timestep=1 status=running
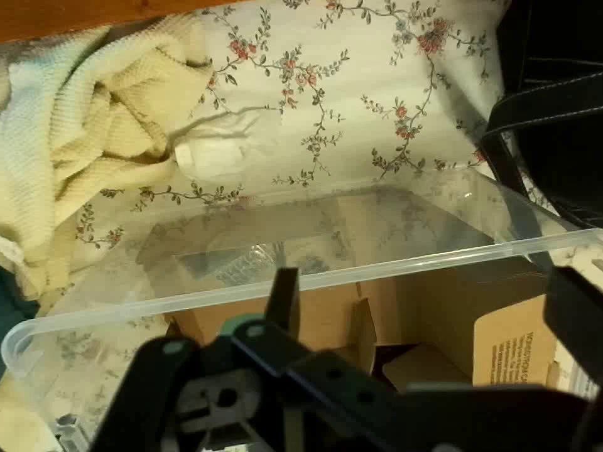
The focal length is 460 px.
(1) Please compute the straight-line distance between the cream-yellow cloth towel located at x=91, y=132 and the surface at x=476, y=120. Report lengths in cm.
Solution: Approximately 44.9 centimetres.
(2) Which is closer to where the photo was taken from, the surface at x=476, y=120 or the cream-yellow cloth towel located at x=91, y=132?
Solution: The cream-yellow cloth towel located at x=91, y=132.
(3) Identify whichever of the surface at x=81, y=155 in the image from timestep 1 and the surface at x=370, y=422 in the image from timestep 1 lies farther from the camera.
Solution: The surface at x=81, y=155 in the image from timestep 1.
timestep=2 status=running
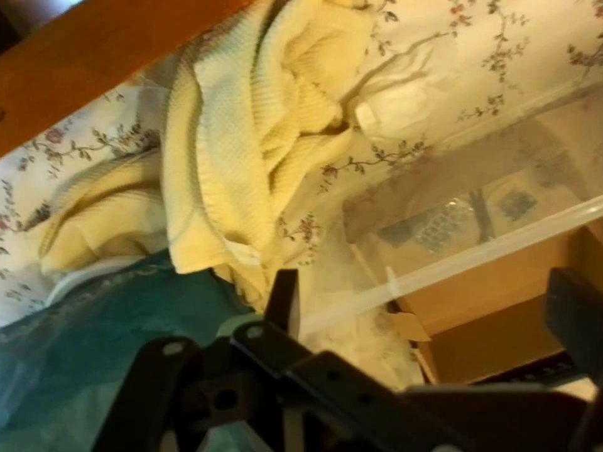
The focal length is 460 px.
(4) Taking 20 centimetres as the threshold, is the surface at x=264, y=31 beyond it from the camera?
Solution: Yes.
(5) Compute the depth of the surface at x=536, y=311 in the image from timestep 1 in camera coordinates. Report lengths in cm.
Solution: Approximately 48.2 centimetres.
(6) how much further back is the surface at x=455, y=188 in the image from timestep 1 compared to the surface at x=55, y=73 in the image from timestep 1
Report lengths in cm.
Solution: Approximately 14.1 centimetres.
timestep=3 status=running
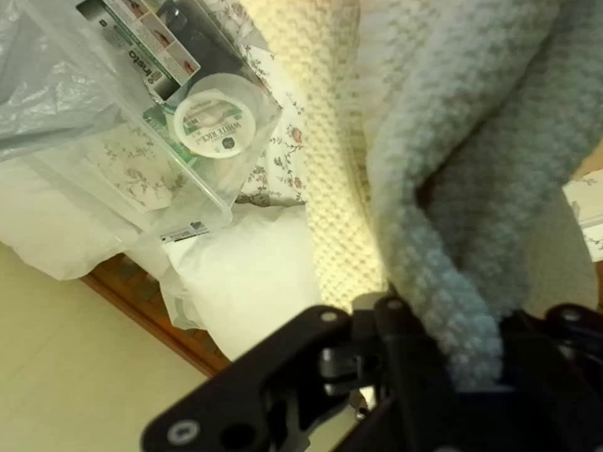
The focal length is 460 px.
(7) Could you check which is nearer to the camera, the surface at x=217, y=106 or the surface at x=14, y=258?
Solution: The surface at x=217, y=106.
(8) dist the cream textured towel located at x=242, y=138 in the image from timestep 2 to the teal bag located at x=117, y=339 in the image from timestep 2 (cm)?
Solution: Approximately 22.7 centimetres.
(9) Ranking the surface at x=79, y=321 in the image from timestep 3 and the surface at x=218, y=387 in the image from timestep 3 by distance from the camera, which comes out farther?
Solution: The surface at x=79, y=321 in the image from timestep 3.
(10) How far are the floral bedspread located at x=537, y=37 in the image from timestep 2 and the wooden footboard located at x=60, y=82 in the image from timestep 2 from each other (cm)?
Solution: Approximately 46.9 centimetres.
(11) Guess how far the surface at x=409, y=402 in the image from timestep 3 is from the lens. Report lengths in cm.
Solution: Approximately 8.1 centimetres.
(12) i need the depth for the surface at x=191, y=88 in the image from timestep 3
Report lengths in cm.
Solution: Approximately 75.8 centimetres.
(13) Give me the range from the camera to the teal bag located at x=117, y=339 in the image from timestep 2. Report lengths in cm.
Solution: Approximately 45.1 centimetres.
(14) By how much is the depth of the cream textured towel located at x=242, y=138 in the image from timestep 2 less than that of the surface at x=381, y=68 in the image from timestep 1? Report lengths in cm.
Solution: 16.5 centimetres.
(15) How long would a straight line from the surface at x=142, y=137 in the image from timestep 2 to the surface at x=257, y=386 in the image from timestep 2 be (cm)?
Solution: Approximately 50.2 centimetres.
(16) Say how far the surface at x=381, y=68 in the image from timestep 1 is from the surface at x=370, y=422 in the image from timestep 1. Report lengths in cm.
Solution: Approximately 53.6 centimetres.
